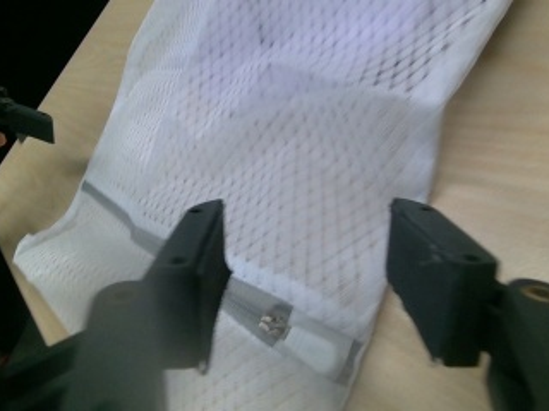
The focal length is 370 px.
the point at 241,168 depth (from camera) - 199 millimeters
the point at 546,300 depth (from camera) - 66 millimeters
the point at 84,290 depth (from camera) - 248 millimeters
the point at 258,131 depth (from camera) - 196 millimeters
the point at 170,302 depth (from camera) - 72 millimeters
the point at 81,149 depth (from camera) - 375 millimeters
